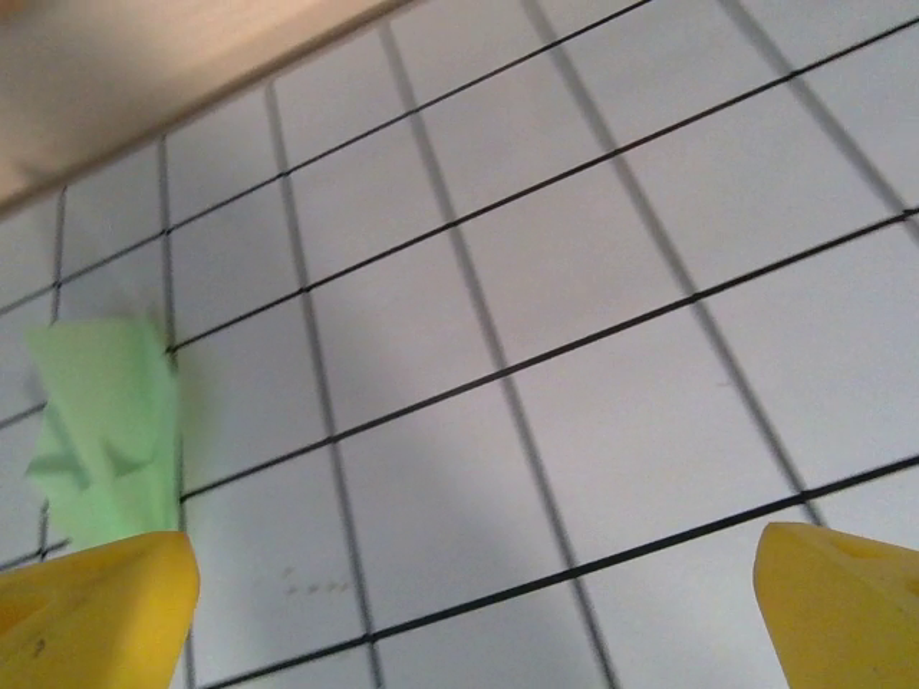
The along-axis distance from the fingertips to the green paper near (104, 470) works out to 17.7 cm.
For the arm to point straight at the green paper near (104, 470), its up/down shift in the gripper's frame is 12.3 cm down.
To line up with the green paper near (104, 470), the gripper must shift left.
